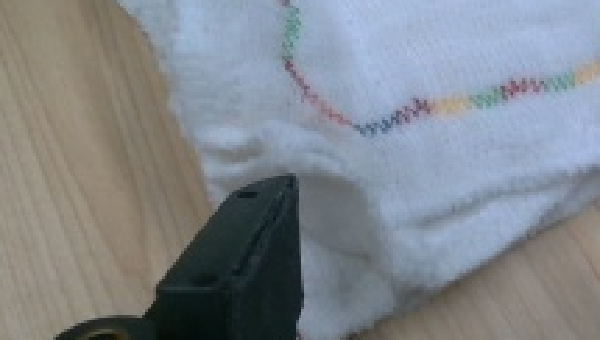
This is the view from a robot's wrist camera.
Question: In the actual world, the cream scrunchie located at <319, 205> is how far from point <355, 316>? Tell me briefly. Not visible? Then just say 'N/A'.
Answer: N/A

Question: Guess how far the cloth located at <411, 48> is from the lens. Answer in a sentence. Not visible? Then just say 'N/A'.
Answer: The camera is separated from the cloth located at <411, 48> by 6.3 inches.

